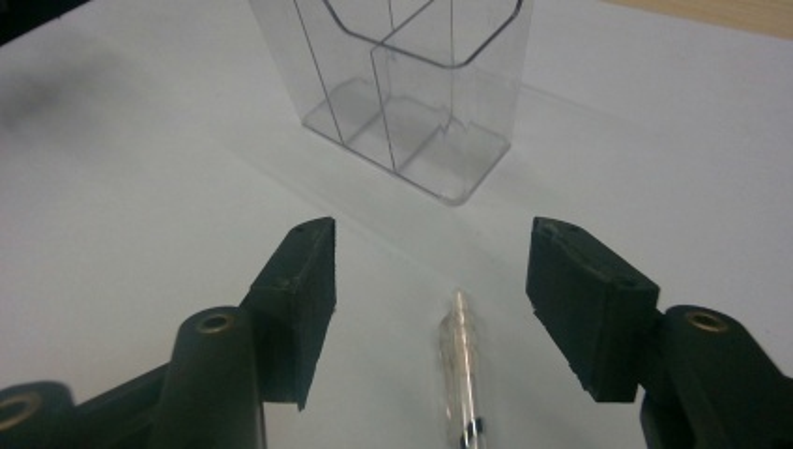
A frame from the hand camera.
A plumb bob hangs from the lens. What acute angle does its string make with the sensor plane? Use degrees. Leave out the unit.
55
